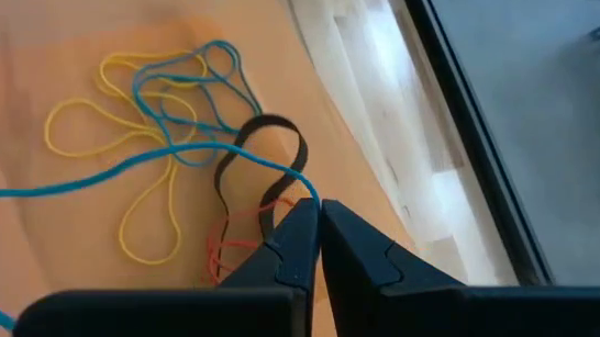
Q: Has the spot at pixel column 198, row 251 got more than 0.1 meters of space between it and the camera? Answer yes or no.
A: yes
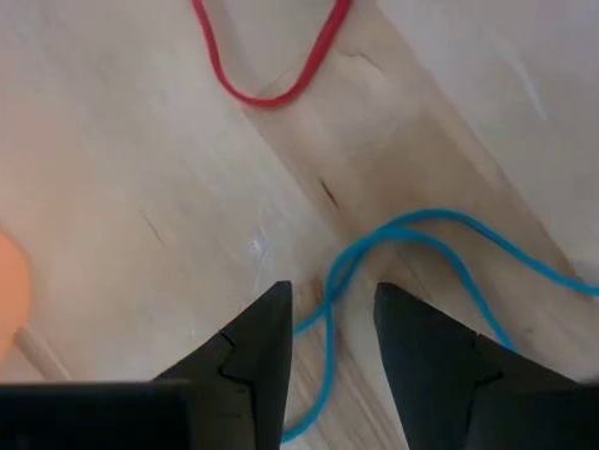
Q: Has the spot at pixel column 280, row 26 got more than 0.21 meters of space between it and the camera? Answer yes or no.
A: no
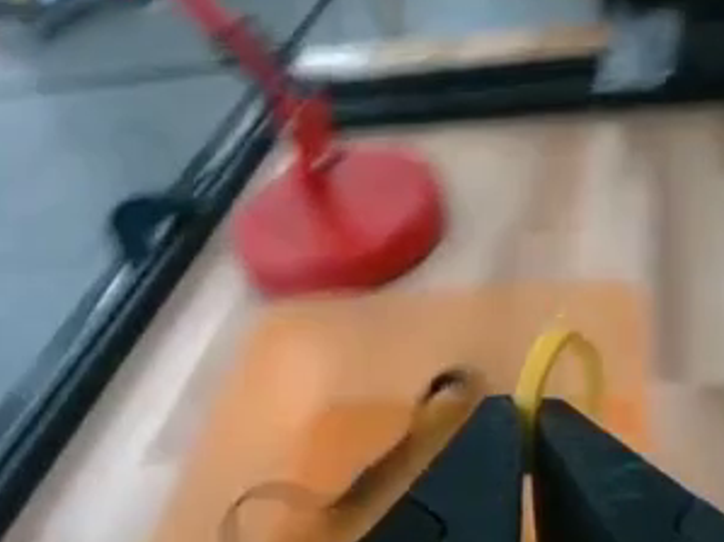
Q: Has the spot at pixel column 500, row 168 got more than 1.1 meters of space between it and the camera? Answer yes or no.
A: no
